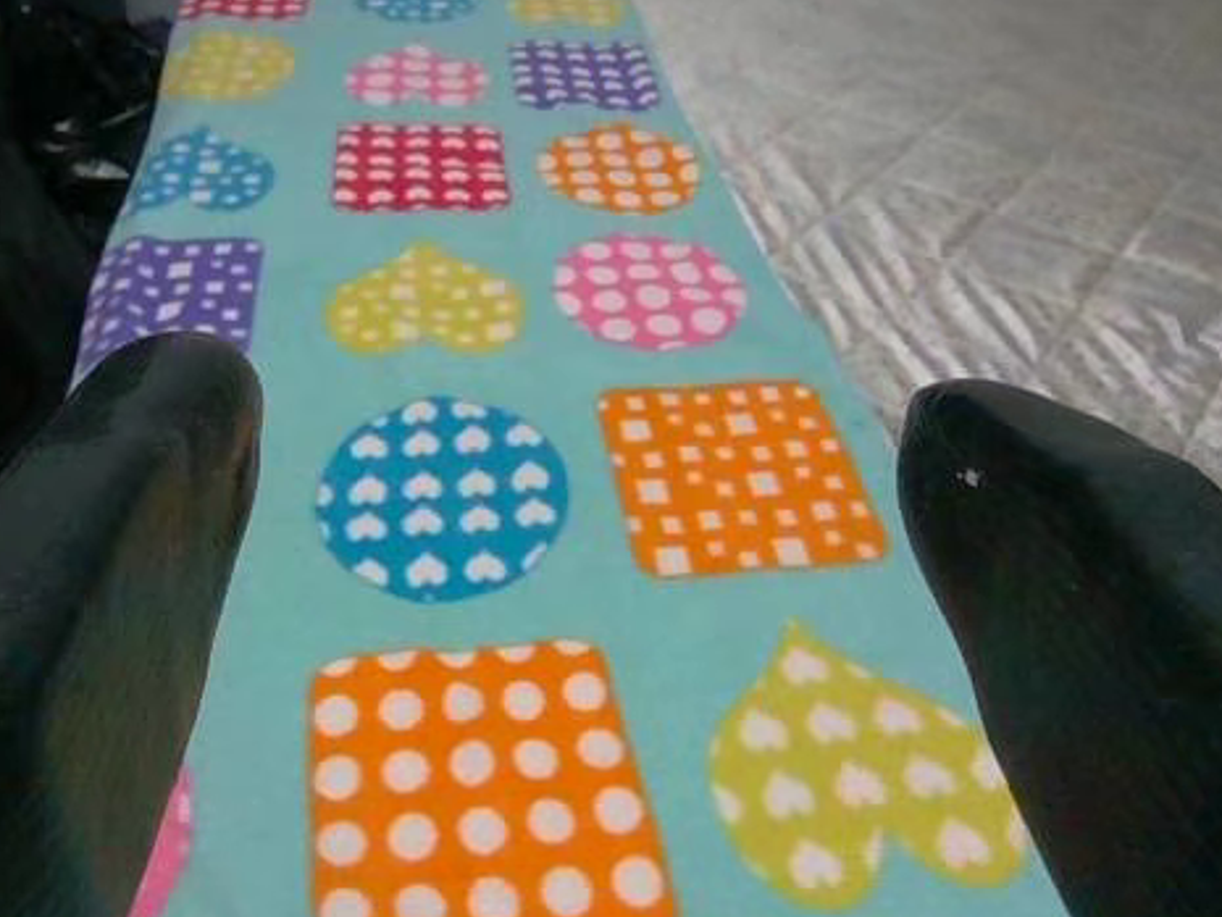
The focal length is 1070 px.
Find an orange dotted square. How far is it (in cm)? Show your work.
Location: (484, 828)
Endpoints: (312, 821), (645, 797)
Size in pixels = sqrt((645 - 312)^2 + (821 - 797)^2) = 334 px
True size ≈ 13.7 cm
Distance from the camera = focal length * true size / size in pixels = 1070 * 13.7 / 334 = 43.9 cm
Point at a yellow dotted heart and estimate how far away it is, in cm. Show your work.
Location: (427, 295)
Endpoints: (331, 301), (521, 296)
Size in pixels = sqrt((521 - 331)^2 + (301 - 296)^2) = 190 px
True size ≈ 12.4 cm
Distance from the camera = focal length * true size / size in pixels = 1070 * 12.4 / 190 = 69.8 cm
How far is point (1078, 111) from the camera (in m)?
1.00
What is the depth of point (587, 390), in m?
0.64
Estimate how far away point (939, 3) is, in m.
1.21
